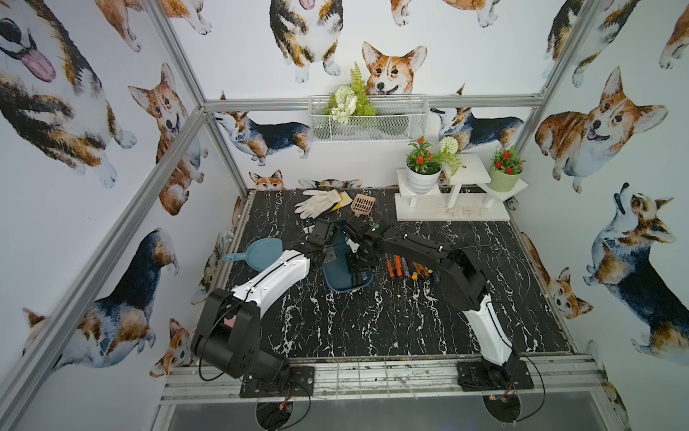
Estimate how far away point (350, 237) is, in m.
0.785
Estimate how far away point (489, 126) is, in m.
1.053
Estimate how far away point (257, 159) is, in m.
1.144
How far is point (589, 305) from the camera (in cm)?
80.2
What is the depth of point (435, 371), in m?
0.773
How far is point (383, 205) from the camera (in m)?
1.186
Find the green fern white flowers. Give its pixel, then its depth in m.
(352, 99), 0.795 m
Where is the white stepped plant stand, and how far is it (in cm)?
(464, 191), 123.6 cm
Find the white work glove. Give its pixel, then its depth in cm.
(319, 200), 117.5 cm
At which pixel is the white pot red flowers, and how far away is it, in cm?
(423, 167), 89.4 cm
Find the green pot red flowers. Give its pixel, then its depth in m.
(505, 171), 0.942 m
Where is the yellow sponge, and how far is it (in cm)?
(345, 198), 118.7 cm
